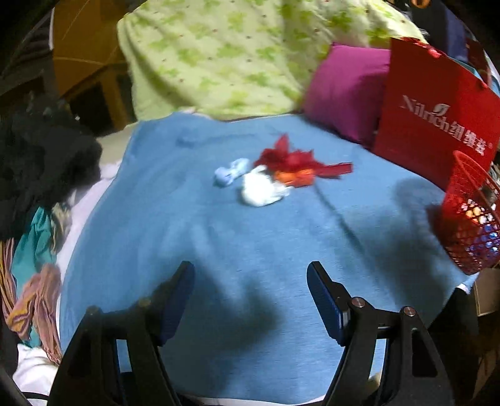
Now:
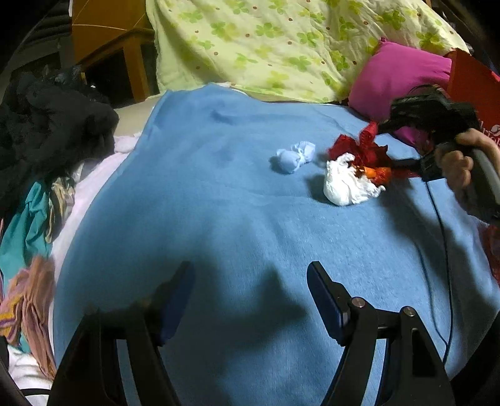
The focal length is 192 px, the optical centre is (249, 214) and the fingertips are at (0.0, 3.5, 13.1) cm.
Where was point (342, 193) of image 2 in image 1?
[257, 197]
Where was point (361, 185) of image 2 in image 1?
[273, 188]
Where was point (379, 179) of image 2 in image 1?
[296, 181]
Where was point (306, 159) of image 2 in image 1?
[239, 173]
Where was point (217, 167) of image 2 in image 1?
[175, 187]
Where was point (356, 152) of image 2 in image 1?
[275, 162]
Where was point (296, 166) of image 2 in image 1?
[228, 180]
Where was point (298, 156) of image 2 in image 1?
[230, 172]
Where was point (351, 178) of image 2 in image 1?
[266, 184]
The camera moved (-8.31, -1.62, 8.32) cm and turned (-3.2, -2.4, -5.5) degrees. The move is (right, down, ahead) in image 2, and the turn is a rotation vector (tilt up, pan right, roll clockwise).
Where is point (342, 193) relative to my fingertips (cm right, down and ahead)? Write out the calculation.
In image 1: (257, 197)
Lens distortion: too large to triangulate
Estimated depth: about 21.0 cm
Right of the camera: about 11.1 cm
Down from the camera: about -2.5 cm
From the fingertips = (right, down, depth) - fingertips = (11.1, -2.5, 21.0) - (0.0, 3.5, 13.1) = (11.1, -6.0, 7.9) cm
Between the fingers? no
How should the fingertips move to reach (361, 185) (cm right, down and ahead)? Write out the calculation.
In image 1: (273, 188)
Lens distortion: too large to triangulate
Estimated depth: about 20.8 cm
Right of the camera: about 13.8 cm
Down from the camera: about -3.6 cm
From the fingertips = (right, down, depth) - fingertips = (13.8, -3.6, 20.8) - (0.0, 3.5, 13.1) = (13.8, -7.1, 7.7) cm
Between the fingers? no
